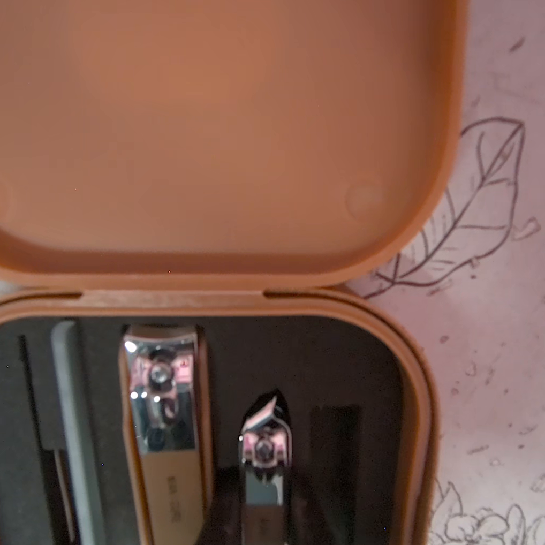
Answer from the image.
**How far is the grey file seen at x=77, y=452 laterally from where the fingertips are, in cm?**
Left 4.3 cm

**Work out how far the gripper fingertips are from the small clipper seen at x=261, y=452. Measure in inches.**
About 0.8 in

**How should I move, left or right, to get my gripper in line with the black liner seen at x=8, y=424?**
Left

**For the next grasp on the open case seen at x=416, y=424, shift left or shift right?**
Right

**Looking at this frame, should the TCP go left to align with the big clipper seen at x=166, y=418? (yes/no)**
Yes

